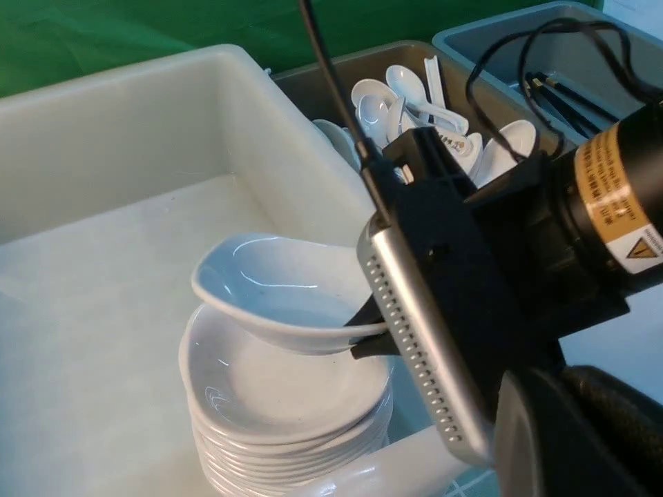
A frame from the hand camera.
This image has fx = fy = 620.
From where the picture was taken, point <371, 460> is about 326mm away.
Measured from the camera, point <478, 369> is 199mm away.
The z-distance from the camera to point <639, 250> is 208mm.
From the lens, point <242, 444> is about 356mm away.
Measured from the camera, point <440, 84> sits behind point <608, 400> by 654mm.
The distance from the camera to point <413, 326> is 210mm.
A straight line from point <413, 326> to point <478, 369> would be 25mm long.
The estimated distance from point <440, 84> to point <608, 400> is 695mm.
